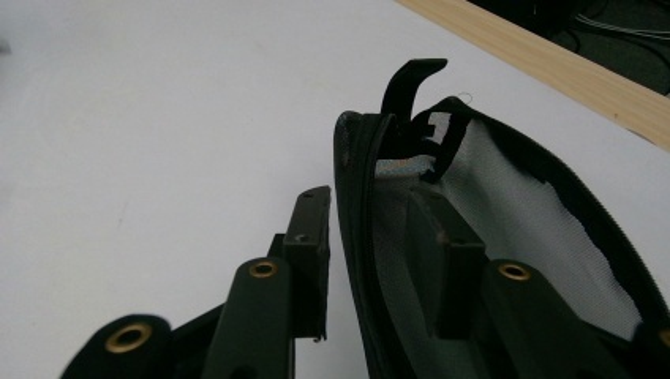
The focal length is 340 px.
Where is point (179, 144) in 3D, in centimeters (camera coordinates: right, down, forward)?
(-10.9, -3.2, 24.2)

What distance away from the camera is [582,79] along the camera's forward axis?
0.946 ft

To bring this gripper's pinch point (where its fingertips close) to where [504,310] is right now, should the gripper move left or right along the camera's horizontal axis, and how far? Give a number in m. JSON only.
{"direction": "right", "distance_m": 0.020}

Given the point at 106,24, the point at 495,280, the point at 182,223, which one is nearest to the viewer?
the point at 495,280

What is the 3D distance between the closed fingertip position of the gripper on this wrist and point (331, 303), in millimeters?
81

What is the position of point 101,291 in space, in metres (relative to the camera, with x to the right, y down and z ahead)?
(-0.123, 0.054, 0.181)

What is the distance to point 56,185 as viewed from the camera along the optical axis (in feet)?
0.732

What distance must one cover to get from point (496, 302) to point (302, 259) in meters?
0.038

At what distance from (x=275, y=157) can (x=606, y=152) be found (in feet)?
0.724

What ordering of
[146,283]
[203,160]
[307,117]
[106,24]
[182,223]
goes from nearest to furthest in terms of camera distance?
[146,283], [182,223], [203,160], [307,117], [106,24]

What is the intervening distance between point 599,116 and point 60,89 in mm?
422

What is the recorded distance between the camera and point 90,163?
23.3 cm

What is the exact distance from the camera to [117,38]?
0.325m

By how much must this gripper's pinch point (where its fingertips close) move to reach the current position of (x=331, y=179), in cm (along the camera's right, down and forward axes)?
(-1.1, -1.3, 10.8)

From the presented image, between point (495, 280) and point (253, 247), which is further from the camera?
point (253, 247)

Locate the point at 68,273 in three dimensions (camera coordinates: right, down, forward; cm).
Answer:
(-14.6, 4.7, 18.7)

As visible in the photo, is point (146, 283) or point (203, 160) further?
point (203, 160)

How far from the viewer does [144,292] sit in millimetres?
180

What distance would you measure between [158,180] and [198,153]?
0.031m

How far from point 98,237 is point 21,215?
57 mm

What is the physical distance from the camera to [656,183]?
21.1 cm

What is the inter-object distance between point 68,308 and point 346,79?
9.25 inches

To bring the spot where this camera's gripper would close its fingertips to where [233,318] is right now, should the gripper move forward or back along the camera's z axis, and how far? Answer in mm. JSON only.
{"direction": "back", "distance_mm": 56}

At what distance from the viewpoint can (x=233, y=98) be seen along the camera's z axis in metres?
0.269

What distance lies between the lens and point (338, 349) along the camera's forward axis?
161 mm

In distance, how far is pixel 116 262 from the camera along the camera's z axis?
190mm

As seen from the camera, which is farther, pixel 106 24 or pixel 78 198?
pixel 106 24
